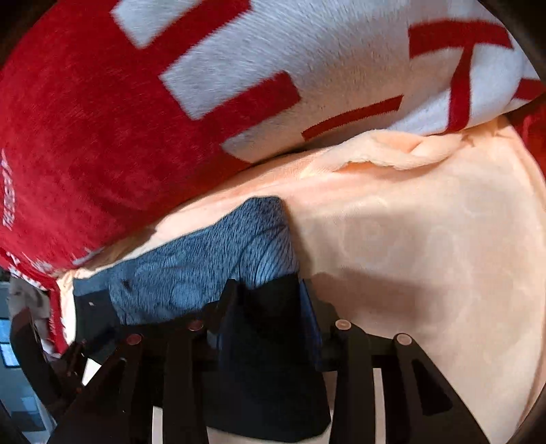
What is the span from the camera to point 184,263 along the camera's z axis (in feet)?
0.520

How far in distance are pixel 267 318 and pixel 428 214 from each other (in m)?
0.125

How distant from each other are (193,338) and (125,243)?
0.816ft

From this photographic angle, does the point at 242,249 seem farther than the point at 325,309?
Yes

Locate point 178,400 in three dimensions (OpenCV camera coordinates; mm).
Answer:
(-27, 50, 43)

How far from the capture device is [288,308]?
0.371 feet

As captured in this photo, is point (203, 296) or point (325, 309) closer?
point (325, 309)

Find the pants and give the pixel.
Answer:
[266, 376]

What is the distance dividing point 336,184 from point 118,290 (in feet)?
0.872

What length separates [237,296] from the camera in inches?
4.51

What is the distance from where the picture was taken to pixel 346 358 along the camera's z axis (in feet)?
0.199

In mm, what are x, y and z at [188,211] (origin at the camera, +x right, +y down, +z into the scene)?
(-81, -19, 203)

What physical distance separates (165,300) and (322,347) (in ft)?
0.439

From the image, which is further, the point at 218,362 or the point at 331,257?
the point at 331,257

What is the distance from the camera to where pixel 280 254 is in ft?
0.417

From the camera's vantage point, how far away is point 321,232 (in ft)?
0.469

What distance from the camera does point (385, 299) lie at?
0.118m

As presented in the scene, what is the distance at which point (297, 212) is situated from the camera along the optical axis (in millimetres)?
150
